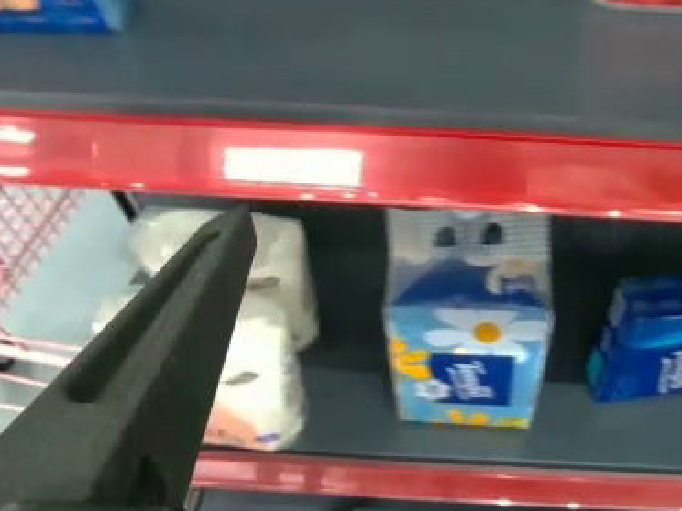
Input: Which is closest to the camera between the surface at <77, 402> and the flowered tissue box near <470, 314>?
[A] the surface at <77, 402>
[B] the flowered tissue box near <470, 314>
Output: [A] the surface at <77, 402>
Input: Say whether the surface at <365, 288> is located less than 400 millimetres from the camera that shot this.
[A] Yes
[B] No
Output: [B] No
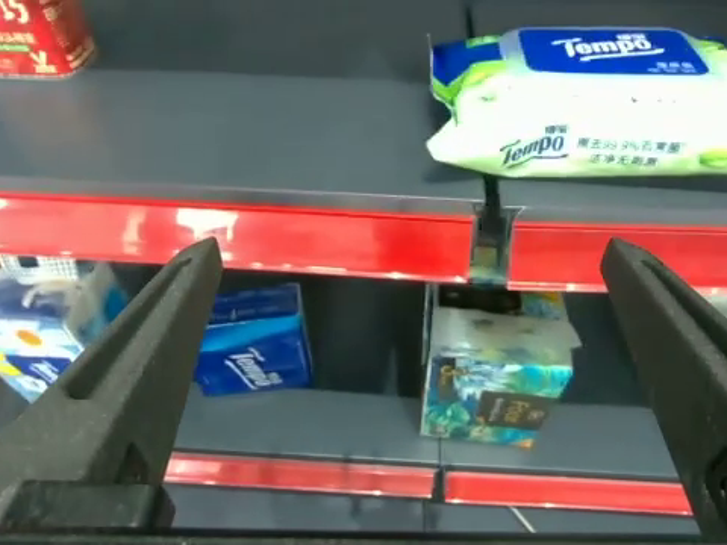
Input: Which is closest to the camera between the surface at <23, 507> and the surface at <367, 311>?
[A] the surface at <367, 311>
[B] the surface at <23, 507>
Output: [B] the surface at <23, 507>
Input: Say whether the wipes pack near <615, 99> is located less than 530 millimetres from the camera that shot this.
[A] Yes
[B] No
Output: [A] Yes
